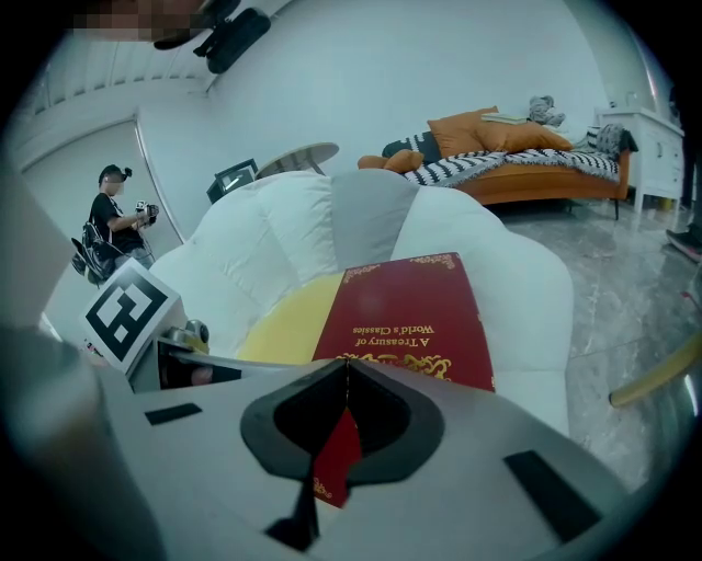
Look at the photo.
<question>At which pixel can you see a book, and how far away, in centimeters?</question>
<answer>(411, 308), 16.0 cm</answer>
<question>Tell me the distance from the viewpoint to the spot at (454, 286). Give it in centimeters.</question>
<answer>Roughly 15.7 cm</answer>
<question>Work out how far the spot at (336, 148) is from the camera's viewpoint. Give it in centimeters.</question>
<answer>Roughly 93.0 cm</answer>
